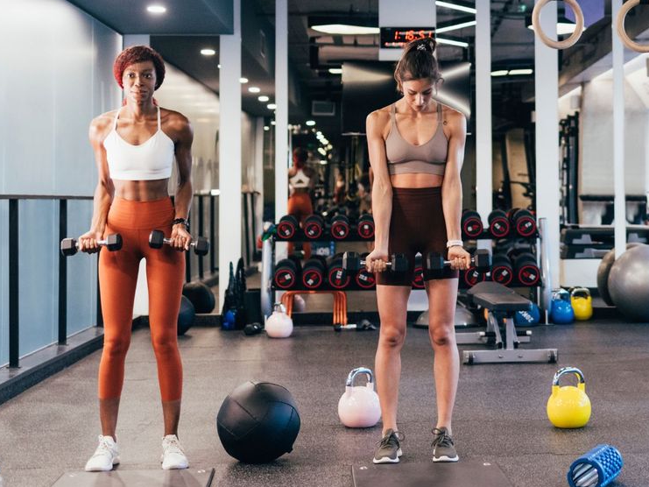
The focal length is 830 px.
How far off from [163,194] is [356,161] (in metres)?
5.06

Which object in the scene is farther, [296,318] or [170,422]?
[296,318]

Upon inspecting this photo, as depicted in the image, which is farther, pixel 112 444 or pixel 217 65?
pixel 217 65

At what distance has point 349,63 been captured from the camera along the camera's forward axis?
7.18 meters

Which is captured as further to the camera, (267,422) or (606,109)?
(606,109)

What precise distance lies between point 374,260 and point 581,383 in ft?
4.42

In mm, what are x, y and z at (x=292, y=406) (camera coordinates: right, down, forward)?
(-122, 614, 3118)

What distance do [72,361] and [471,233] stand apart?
10.4 ft

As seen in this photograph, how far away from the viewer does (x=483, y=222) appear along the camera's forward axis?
7.19 metres

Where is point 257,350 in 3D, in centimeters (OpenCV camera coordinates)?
(-46, 73, 567)

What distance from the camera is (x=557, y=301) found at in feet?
22.9

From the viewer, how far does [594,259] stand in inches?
314

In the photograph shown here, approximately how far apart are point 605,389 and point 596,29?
232 inches

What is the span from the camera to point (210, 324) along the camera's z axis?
22.9 feet

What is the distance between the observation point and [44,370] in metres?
4.67

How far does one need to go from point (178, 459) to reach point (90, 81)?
3815 mm

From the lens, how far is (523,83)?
7.39 metres

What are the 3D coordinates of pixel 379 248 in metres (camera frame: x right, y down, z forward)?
(0.19, 0.02, 2.94)

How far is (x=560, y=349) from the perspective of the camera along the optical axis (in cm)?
563

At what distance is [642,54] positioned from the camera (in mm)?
8915

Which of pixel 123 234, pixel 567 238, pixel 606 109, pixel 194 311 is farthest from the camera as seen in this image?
pixel 606 109

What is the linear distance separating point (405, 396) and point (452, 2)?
431 cm

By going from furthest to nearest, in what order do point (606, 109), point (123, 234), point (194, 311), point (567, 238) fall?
point (606, 109), point (567, 238), point (194, 311), point (123, 234)
